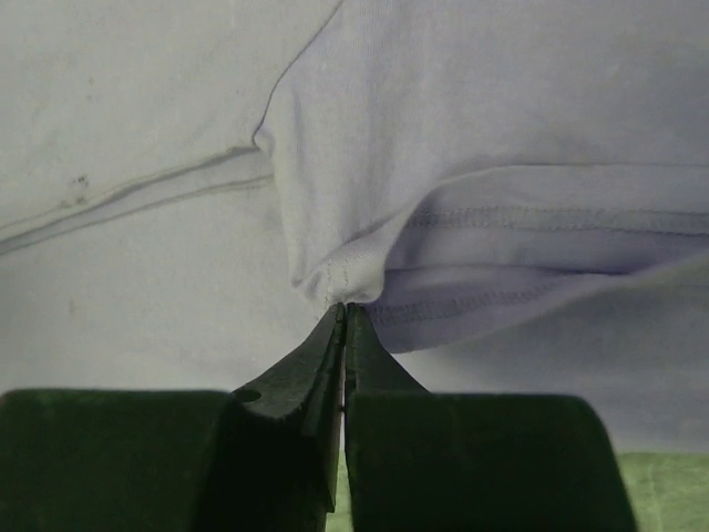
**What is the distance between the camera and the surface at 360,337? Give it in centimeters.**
11.2

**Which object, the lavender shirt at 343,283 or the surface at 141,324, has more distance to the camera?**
surface at 141,324

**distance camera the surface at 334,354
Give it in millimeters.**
102

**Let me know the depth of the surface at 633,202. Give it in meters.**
0.134

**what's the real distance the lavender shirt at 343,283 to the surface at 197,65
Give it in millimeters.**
106

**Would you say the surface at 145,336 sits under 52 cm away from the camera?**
yes

